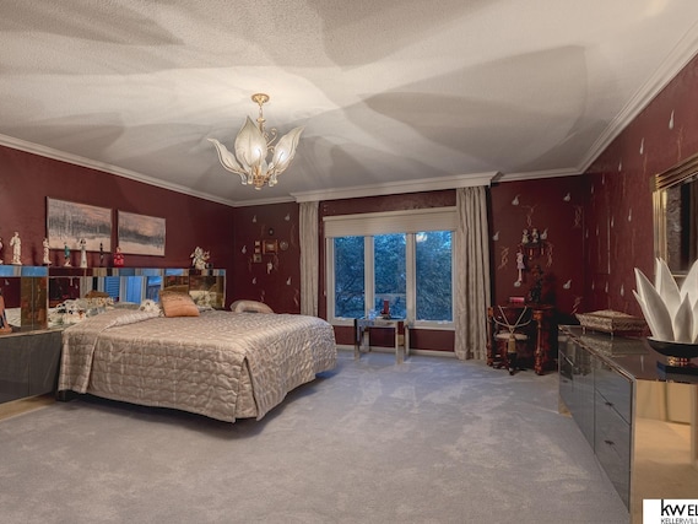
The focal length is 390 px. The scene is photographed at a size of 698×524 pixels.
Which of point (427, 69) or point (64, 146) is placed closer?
point (427, 69)

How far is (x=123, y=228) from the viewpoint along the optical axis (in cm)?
488

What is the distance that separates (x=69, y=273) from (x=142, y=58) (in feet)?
9.18

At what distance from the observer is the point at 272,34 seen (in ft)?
6.98

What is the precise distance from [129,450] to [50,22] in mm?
2681

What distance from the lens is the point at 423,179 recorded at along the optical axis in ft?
18.2

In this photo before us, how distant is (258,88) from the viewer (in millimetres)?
2762

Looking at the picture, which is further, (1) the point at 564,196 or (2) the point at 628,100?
(1) the point at 564,196

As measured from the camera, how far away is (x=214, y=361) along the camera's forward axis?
122 inches

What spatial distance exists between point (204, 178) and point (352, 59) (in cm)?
352

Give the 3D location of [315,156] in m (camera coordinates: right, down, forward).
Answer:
(-0.37, -1.19, 4.37)

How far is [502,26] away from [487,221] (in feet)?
11.9

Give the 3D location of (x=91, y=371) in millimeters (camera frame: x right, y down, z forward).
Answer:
(-2411, 1022, 3616)

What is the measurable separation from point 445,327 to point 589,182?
2601 millimetres

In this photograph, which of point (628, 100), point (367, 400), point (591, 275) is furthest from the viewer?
point (591, 275)

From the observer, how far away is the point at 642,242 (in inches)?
117

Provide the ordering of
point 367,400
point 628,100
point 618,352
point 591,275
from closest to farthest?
point 618,352
point 628,100
point 367,400
point 591,275

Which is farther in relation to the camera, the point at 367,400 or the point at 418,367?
the point at 418,367

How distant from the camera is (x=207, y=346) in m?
3.14

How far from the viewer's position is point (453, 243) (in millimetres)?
5681

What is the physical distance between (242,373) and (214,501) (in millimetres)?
1011

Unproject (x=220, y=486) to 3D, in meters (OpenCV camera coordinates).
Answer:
(-0.76, 1.32, 2.29)

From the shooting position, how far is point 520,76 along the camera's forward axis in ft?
8.63
